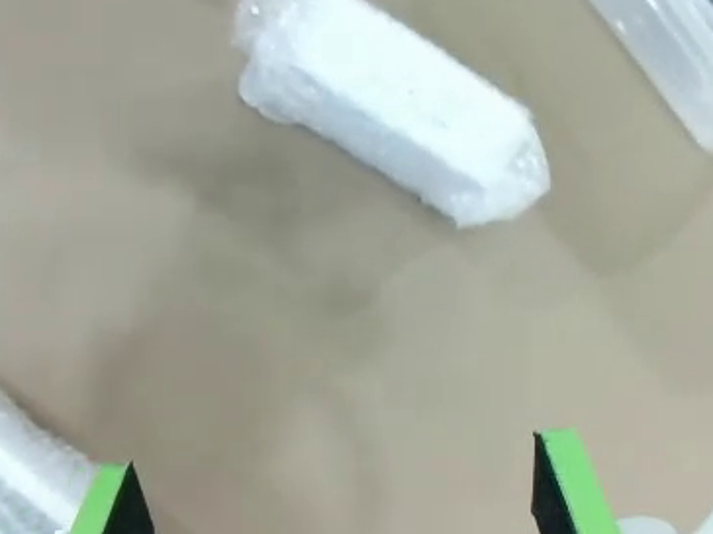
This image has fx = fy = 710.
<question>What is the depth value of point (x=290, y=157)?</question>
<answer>Roughly 41.3 cm.</answer>
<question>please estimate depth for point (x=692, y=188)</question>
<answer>The camera is 46.7 cm from point (x=692, y=188).</answer>
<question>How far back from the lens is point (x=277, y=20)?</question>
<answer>The camera is 33.3 cm from point (x=277, y=20).</answer>
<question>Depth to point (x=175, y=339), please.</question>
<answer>Somewhere near 39.5 cm.</answer>
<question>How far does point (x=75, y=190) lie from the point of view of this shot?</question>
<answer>Estimated at 38.7 cm.</answer>
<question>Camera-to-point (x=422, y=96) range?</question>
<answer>Close to 34.8 cm.</answer>
